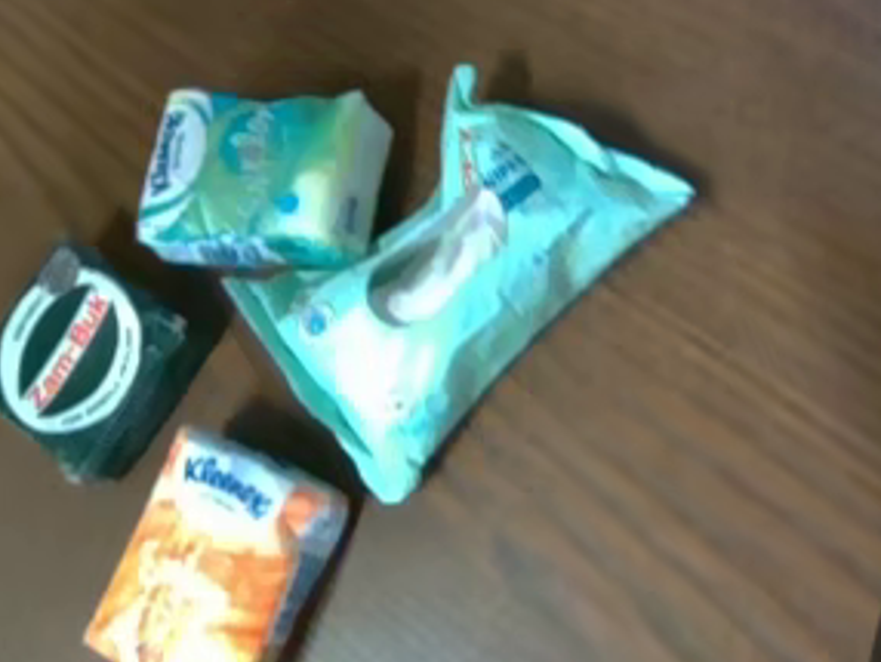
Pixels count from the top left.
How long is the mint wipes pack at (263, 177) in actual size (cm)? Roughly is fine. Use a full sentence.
Measured end to end, the mint wipes pack at (263, 177) is approximately 7 cm.
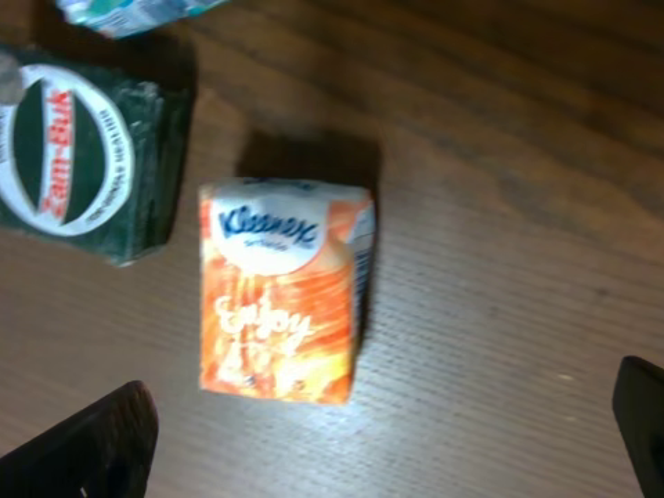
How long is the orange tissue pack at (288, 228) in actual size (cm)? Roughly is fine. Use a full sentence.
Measured end to end, the orange tissue pack at (288, 228) is approximately 7 cm.
